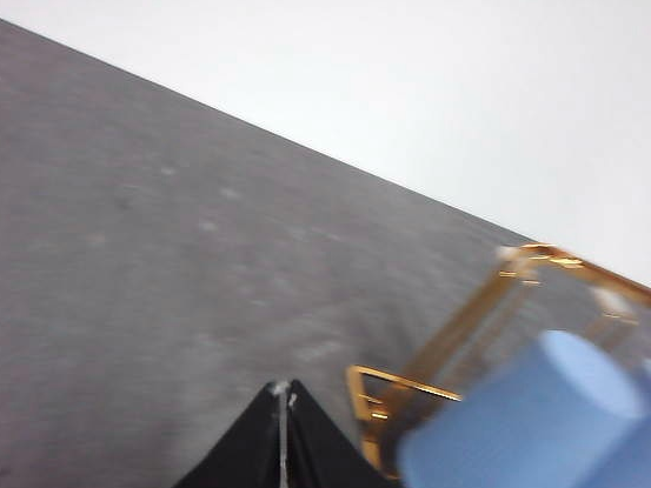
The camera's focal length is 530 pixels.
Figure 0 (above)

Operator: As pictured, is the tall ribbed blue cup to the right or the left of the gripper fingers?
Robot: Right.
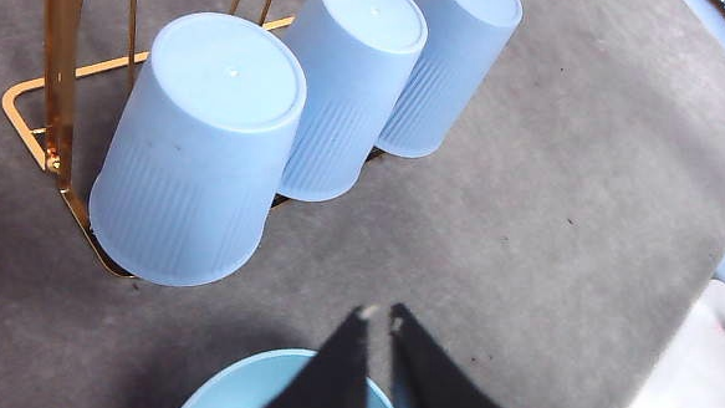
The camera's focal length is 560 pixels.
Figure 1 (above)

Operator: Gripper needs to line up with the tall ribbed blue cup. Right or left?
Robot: Right.
